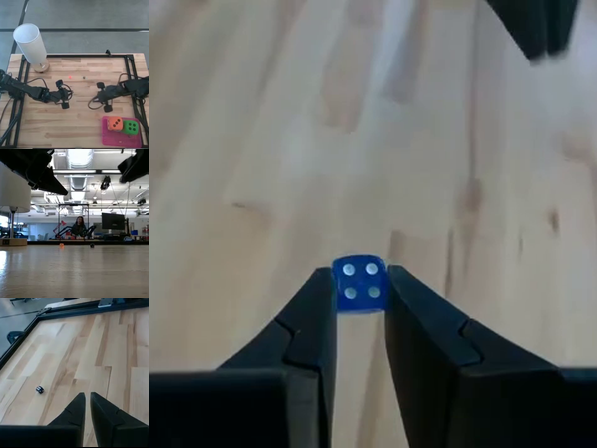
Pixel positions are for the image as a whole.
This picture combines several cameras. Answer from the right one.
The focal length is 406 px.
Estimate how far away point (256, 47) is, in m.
0.381
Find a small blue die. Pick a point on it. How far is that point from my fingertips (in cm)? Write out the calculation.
Where the fingertips would meet: at (368, 291), depth ≈ 10.9 cm
Small blue die: at (358, 285), depth ≈ 10.4 cm
Forward = object depth − fingertip depth = 10.4 − 10.9 = -0.5 cm
Right of the fingertips ≈ -0.3 cm
Down from the fingertips ≈ -0.2 cm
Distance = √(forward² + right² + down²) = √((-0.5)² + (-0.3)² + (-0.2)²) = 0.6 cm
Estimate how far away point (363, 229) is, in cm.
30.4
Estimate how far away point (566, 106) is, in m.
0.387
